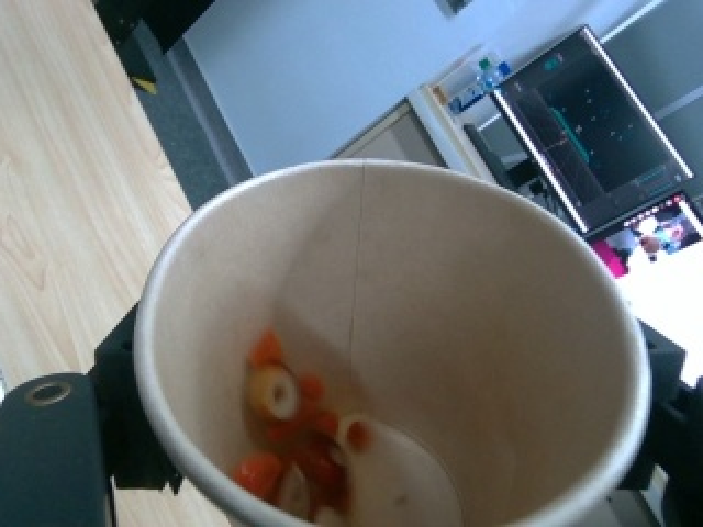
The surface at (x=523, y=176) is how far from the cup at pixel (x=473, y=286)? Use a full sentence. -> The 3D distance between the cup at pixel (x=473, y=286) and the surface at (x=523, y=176) comes to 71.4 in.
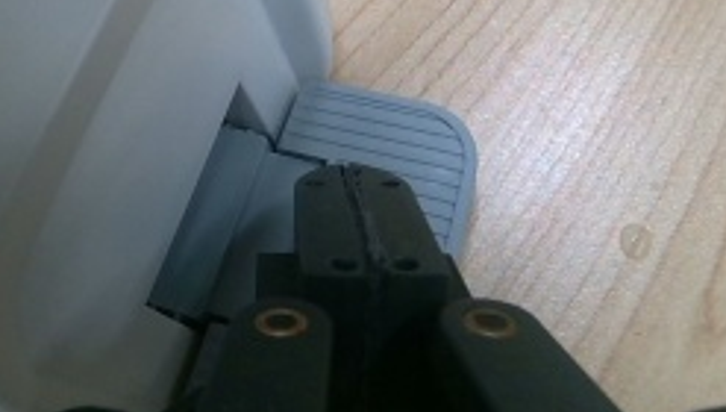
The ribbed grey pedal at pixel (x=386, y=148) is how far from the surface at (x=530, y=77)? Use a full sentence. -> The 3D distance between the surface at (x=530, y=77) and the ribbed grey pedal at pixel (x=386, y=148) comes to 1.4 in.
